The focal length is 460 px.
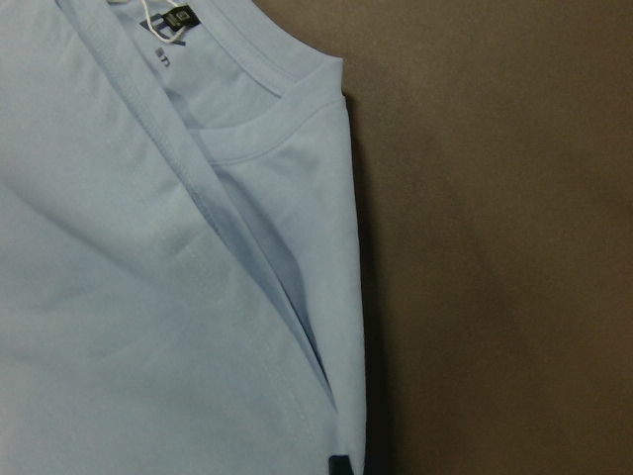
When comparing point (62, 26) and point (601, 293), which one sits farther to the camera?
point (62, 26)

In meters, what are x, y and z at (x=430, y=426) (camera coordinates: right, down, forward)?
(0.043, 0.072, 0.173)

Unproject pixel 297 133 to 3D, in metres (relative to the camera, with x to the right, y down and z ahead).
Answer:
(-0.009, -0.046, 0.206)

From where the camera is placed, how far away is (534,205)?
0.570ft

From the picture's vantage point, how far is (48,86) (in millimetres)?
254

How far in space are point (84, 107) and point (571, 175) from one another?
0.236 m

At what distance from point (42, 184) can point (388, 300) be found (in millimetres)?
194

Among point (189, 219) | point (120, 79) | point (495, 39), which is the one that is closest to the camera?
point (495, 39)

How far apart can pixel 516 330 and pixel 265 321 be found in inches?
3.95

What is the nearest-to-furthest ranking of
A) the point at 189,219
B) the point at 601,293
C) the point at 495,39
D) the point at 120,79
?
the point at 601,293 < the point at 495,39 < the point at 189,219 < the point at 120,79

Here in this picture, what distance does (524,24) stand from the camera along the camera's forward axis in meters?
0.183

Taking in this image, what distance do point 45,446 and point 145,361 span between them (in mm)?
70

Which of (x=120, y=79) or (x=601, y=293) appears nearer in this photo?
(x=601, y=293)

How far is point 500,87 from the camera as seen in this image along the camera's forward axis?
183 millimetres

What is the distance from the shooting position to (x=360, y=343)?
172 mm

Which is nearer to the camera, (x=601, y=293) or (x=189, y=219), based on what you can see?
(x=601, y=293)

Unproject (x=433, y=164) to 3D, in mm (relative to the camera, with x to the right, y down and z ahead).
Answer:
(47, -29, 187)

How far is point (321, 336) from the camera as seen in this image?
7.20 inches

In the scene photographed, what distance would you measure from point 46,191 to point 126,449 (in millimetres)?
138

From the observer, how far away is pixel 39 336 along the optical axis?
0.763ft

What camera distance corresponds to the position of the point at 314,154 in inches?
7.94

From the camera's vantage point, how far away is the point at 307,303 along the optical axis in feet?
0.629

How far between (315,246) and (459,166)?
6.7 cm
